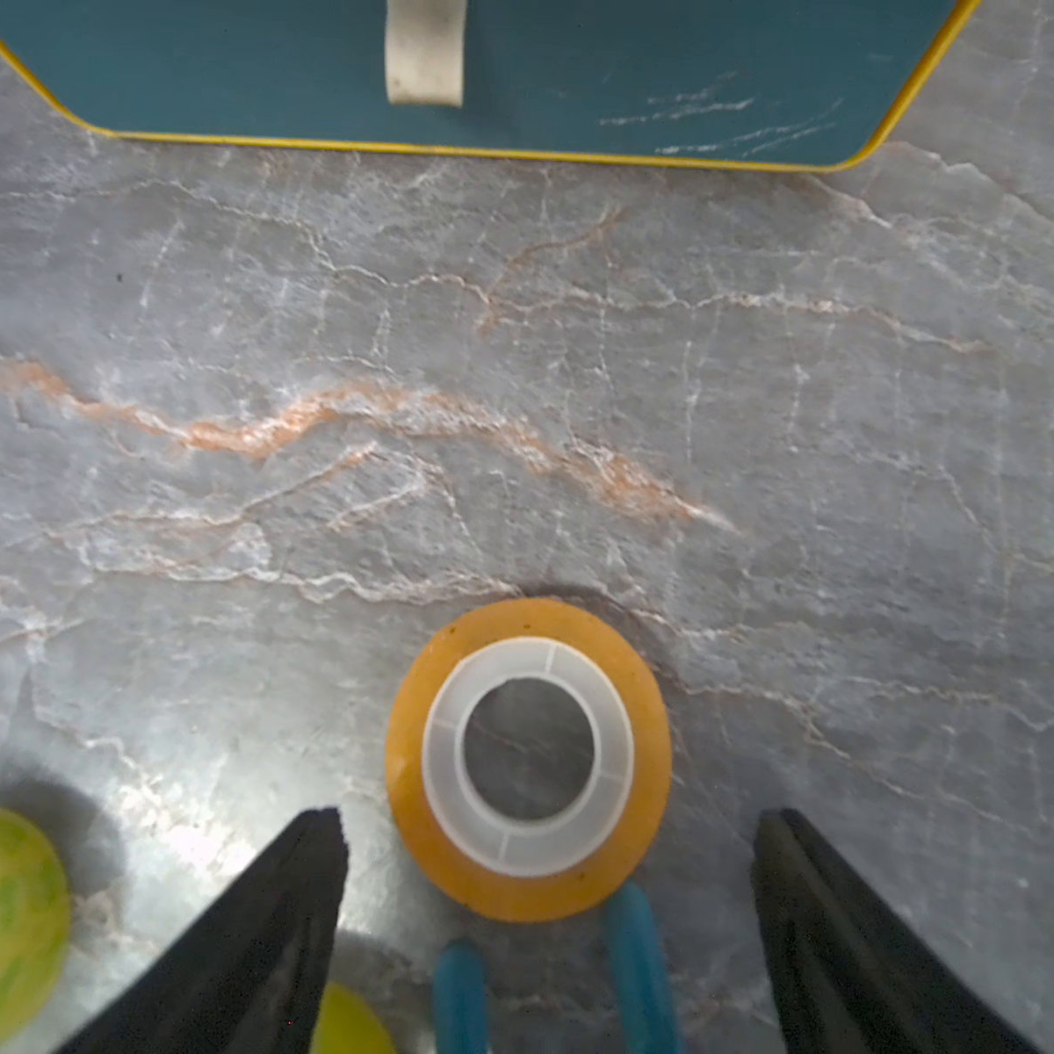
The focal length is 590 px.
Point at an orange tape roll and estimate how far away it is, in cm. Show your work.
Pixel: (523, 869)
Edges: (386, 760), (671, 760)
Size in the image = 671 - 386 = 285 px
Real size ≈ 5.3 cm
Depth = focal length · real size / size in the image = 590 · 5.3 / 285 = 11.0 cm
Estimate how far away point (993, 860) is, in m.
0.11
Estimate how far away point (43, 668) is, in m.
0.12
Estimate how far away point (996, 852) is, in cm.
11.2
